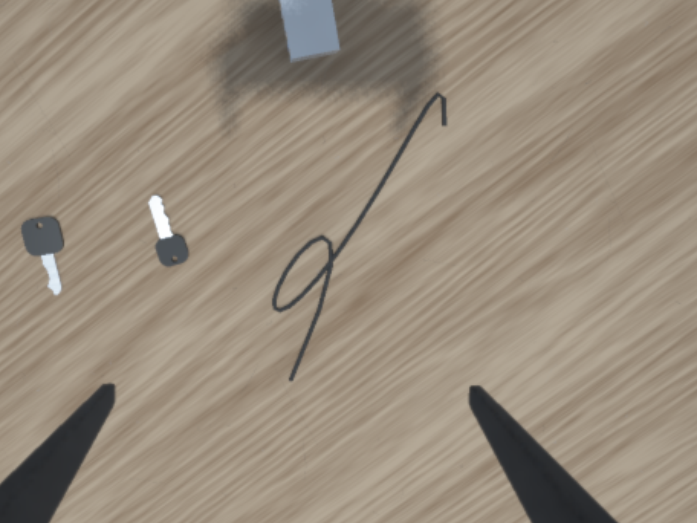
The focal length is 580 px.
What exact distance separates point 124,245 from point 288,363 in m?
0.13

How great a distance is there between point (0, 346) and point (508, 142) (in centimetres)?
35.3

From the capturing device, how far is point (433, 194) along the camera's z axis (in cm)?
37.2

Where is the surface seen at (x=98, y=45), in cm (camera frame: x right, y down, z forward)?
(-14.9, -12.9, 32.6)

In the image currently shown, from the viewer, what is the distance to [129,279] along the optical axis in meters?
0.36

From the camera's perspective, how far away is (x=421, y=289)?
38.7cm

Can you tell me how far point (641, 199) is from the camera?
0.39 metres

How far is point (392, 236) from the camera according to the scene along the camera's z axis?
0.38m

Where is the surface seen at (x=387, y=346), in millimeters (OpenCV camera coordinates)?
(25, 56, 394)

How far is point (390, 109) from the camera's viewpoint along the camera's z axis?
355 mm

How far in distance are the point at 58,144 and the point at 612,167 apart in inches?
13.67

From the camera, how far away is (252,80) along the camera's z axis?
34.1 centimetres

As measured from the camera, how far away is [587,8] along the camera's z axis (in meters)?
0.35

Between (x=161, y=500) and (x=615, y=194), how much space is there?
1.208 ft
